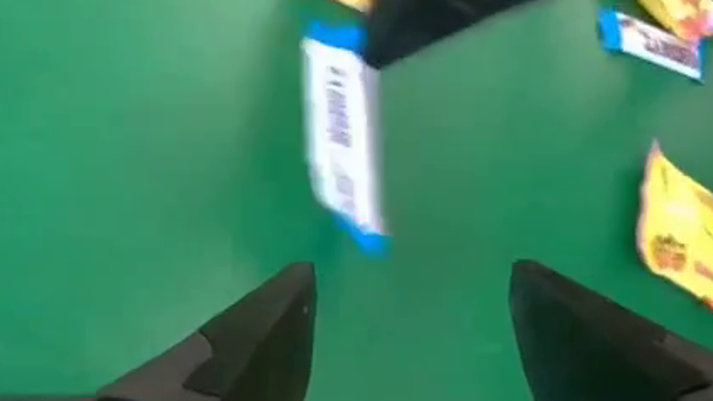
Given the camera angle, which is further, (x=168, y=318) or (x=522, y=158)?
(x=522, y=158)

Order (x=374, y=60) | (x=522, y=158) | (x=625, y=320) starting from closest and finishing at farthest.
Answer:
(x=625, y=320), (x=374, y=60), (x=522, y=158)

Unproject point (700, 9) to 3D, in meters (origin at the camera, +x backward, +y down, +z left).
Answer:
(-0.395, -0.142, -0.256)

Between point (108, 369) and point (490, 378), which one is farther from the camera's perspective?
point (490, 378)

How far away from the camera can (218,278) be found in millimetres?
217

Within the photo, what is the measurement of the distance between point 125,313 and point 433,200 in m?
0.14

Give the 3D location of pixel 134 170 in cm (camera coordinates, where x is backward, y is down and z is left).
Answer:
(-22.2, -1.2, 8.9)

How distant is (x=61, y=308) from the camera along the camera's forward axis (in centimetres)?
19.4

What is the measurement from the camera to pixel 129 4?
25.0cm

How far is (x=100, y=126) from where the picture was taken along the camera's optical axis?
0.734 ft

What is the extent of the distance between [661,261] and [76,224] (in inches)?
11.39

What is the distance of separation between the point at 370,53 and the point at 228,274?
10.5cm

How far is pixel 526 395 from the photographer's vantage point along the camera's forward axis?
0.798 feet

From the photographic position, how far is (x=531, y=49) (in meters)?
0.34

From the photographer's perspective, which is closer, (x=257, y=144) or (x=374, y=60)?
(x=374, y=60)

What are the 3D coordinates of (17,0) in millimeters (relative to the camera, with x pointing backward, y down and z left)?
(-232, -84, 143)

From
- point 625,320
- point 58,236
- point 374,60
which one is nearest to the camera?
point 625,320

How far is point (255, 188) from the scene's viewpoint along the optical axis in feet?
0.78

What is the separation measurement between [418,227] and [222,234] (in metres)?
0.09

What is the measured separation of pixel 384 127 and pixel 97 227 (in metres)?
0.14

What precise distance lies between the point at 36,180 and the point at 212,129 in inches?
2.76

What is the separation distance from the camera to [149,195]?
0.22 m

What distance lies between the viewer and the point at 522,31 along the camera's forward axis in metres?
0.34
